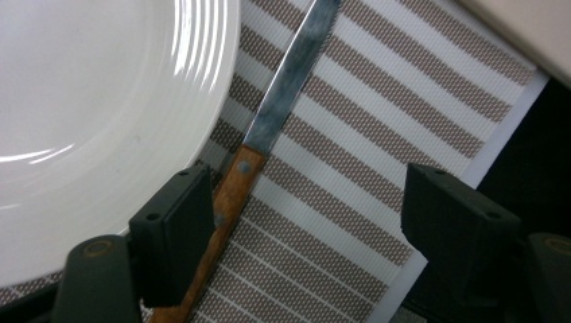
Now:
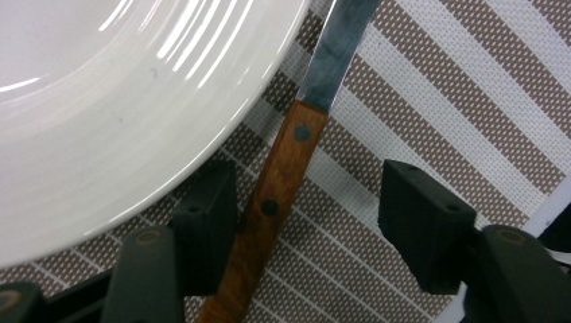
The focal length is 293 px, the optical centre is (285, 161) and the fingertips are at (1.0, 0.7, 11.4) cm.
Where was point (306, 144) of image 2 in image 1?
[247, 175]
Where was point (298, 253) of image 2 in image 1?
[258, 258]
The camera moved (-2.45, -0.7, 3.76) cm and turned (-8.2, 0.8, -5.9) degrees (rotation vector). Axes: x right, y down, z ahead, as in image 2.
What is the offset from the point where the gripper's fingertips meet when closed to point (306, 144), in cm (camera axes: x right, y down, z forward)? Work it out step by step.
In image 1: (247, 175)
Lens distortion: small
Corrected for the turn = (247, 175) rotated by (8.2, -0.8, 5.9) degrees = (244, 129)
Disparity in x = 244 − 306 = -62 px
Pixels from centre = 244 − 285 = -41 px
Depth = (focal length × move right − pixels from centre × move ahead) / disparity = (293 × (-2.45) − (-41) × 3.76) / (-62) = (-717.85 − (-154.16)) / (-62) = -563.69 / (-62) = 9.1 cm
Right of the camera = (x − centre x) × depth / focal length = (306 − 285) × 9.1 / 293 = 0.7 cm
Down from the camera = (y − centre y) × depth / focal length = (144 − 161) × 9.1 / 293 = -0.5 cm
Offset = (right, down, depth) − fingertips = (0.7, -0.5, 9.1) − (1.0, 0.7, 11.4) = (-0.3, -1.2, -2.3) cm
Would closing now pinch that exact spot? no
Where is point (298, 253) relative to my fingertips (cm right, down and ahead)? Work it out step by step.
In image 1: (258, 258)
Lens distortion: small
Corrected for the turn = (258, 258) rotated by (8.2, -0.8, 5.9) degrees = (247, 210)
Disparity in x = 247 − 298 = -51 px
Pixels from centre = 247 − 285 = -38 px
Depth = (focal length × move right − pixels from centre × move ahead) / disparity = (293 × (-2.45) − (-38) × 3.76) / (-51) = (-717.85 − (-142.88)) / (-51) = -574.97 / (-51) = 11.3 cm
Right of the camera = (x − centre x) × depth / focal length = (298 − 285) × 11.3 / 293 = 0.5 cm
Down from the camera = (y − centre y) × depth / focal length = (253 − 161) × 11.3 / 293 = 3.5 cm
Offset = (right, down, depth) − fingertips = (0.5, 3.5, 11.3) − (1.0, 0.7, 11.4) = (-0.5, 2.8, -0.1) cm
Would closing now pinch that exact spot? no
